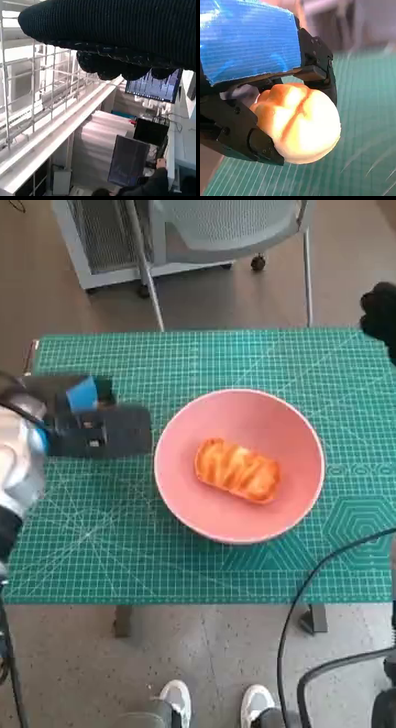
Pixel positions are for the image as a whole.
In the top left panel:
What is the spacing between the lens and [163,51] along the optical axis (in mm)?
61

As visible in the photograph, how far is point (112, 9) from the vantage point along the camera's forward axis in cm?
6.3

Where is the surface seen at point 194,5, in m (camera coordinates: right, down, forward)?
(0.027, -0.026, 0.054)

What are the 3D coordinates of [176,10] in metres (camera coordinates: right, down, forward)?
(0.023, -0.025, 0.056)

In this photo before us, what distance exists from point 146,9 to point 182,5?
10mm

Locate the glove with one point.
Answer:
(158, 26)

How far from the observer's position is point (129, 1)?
0.06 metres

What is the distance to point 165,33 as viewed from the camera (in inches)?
2.30

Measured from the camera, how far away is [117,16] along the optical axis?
6.3 cm

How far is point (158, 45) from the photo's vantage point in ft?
0.20

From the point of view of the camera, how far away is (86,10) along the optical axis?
0.219 feet

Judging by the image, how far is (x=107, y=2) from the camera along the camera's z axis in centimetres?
6.3
